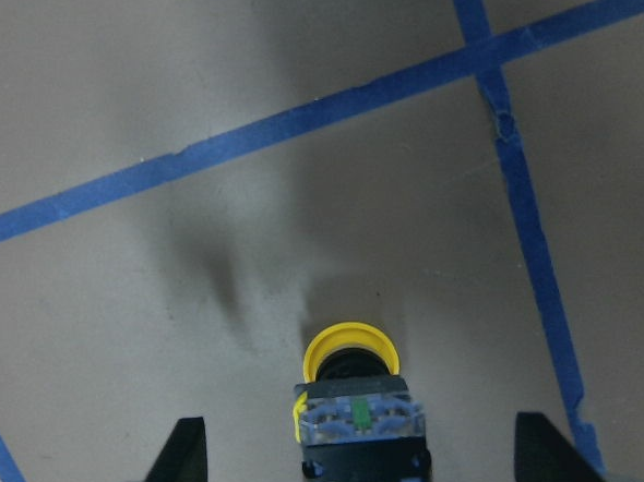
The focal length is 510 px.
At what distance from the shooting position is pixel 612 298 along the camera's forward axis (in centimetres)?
20.6

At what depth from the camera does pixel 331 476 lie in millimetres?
138

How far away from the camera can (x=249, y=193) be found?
19.4 cm

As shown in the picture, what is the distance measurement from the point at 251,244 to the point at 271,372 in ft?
0.180

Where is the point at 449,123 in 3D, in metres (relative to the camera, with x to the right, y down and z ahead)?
(0.048, -0.044, 0.190)

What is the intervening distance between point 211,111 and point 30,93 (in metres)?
0.066

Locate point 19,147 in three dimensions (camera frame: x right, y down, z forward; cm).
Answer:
(-11.3, -3.5, 18.9)

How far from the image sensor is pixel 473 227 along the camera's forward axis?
19.9 centimetres

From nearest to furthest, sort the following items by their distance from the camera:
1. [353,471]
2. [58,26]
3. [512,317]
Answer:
[353,471], [58,26], [512,317]

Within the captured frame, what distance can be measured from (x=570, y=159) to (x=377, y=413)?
0.404 feet

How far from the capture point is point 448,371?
0.693ft

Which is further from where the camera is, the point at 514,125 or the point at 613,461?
the point at 613,461

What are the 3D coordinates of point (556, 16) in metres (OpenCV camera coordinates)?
(0.084, -0.081, 0.184)

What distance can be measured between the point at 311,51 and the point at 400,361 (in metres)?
0.127

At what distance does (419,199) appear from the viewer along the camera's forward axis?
0.643 feet

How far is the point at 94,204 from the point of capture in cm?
19.4

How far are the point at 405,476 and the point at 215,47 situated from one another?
0.154 m

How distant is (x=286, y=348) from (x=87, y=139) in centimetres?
11.2

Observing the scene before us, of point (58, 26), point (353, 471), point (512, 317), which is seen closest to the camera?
point (353, 471)

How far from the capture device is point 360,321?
8.11 inches

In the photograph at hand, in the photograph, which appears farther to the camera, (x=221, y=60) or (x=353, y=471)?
(x=221, y=60)

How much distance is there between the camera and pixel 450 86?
0.188m

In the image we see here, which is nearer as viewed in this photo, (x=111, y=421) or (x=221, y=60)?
(x=221, y=60)
